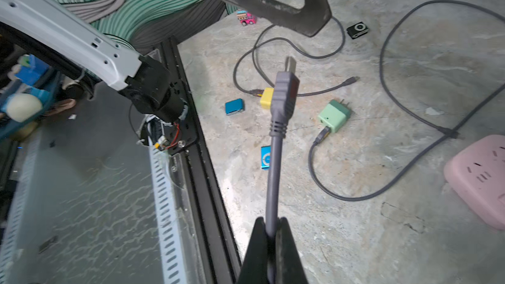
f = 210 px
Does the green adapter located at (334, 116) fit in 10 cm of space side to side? yep
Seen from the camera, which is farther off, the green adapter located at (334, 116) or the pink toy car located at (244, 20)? the pink toy car
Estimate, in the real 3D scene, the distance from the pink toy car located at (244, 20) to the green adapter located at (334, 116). roughly 406 mm
